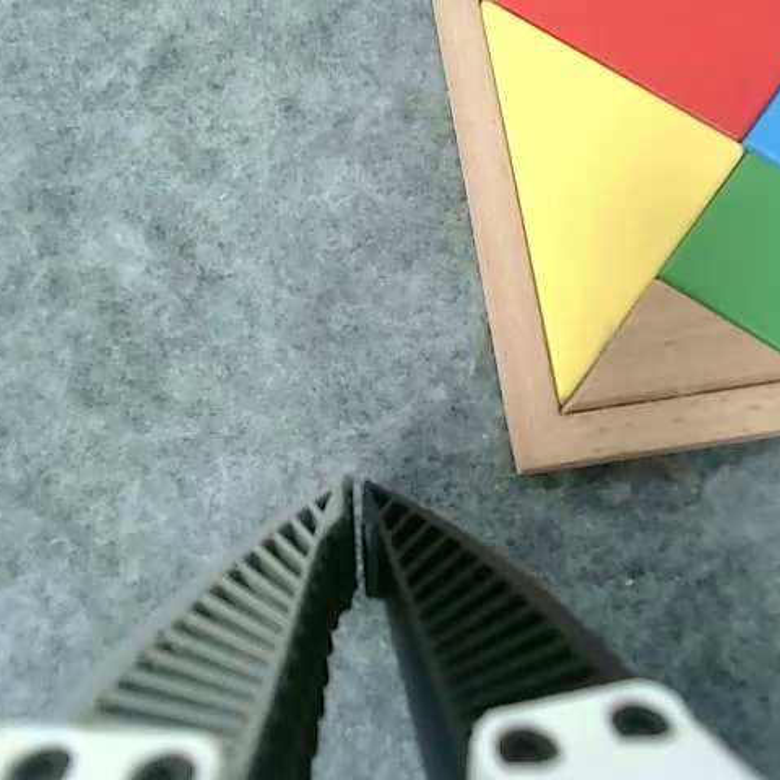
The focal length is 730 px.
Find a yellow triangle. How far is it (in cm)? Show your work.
Pixel: (616, 169)
Edge pixels: (521, 202), (737, 159)
Size in pixels = sqrt((737 - 521)^2 + (202 - 159)^2) = 220 px
True size ≈ 4.6 cm
Distance = focal length * true size / size in pixels = 730 * 4.6 / 220 = 15.3 cm
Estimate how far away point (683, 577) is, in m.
0.14
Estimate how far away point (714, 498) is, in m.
0.15
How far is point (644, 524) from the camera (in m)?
0.15
